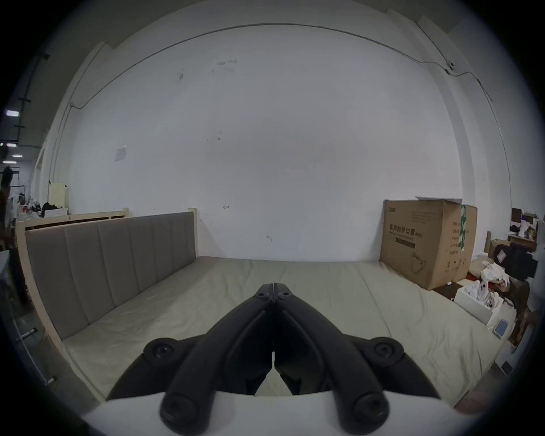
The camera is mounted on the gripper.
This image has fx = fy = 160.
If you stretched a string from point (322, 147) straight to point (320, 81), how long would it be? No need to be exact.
693mm.
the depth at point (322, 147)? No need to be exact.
1108mm.
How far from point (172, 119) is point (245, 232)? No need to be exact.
1268mm.
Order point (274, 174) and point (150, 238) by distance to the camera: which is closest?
Point (150, 238).
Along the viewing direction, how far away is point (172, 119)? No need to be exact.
1137mm.
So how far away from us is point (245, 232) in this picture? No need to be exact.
1187mm.
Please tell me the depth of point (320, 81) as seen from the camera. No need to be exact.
1049mm.
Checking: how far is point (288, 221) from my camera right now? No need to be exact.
1165mm.
